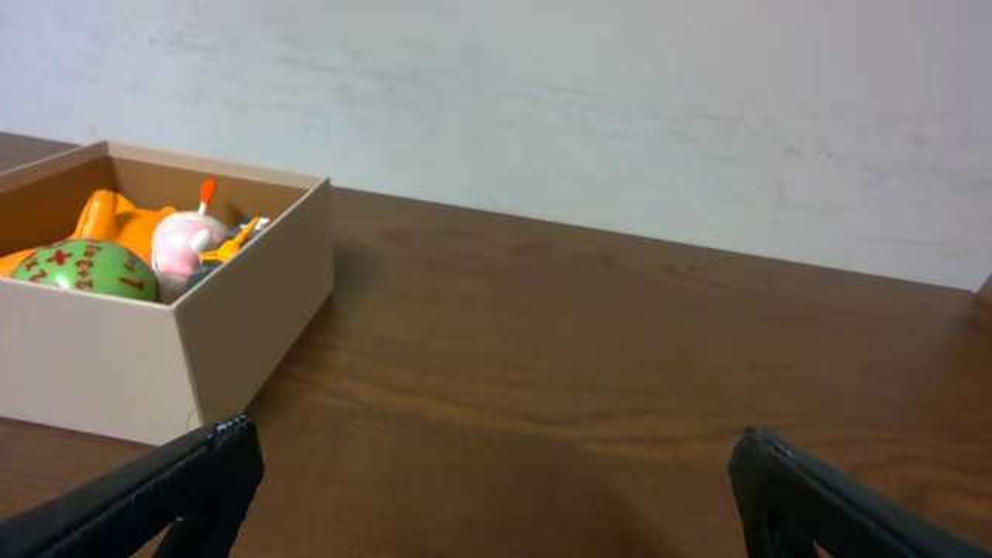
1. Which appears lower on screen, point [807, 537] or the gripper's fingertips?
point [807, 537]
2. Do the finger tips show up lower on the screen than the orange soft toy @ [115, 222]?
yes
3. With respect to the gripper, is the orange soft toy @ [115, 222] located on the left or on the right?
left
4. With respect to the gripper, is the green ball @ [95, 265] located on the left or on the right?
left
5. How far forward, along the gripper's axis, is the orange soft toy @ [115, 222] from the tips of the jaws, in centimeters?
about 26.6 cm
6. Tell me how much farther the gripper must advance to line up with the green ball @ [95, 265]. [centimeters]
about 17.1 cm
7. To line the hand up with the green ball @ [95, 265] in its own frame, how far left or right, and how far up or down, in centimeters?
left by 21.3 cm and down by 3.4 cm
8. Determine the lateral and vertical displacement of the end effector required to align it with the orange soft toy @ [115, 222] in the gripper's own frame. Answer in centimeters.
left by 27.1 cm and down by 4.1 cm
